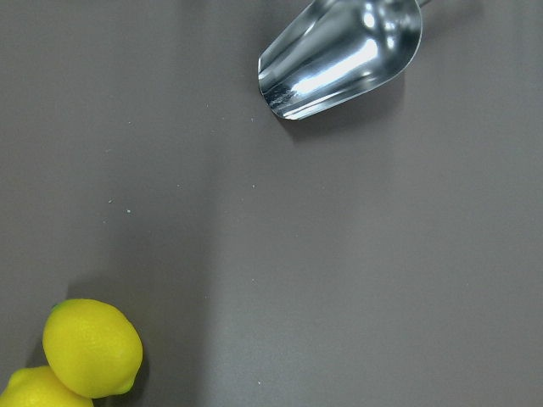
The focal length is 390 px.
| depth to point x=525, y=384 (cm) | 36 |
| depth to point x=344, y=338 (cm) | 36 |
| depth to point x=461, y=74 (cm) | 37 |
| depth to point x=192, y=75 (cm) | 37 |
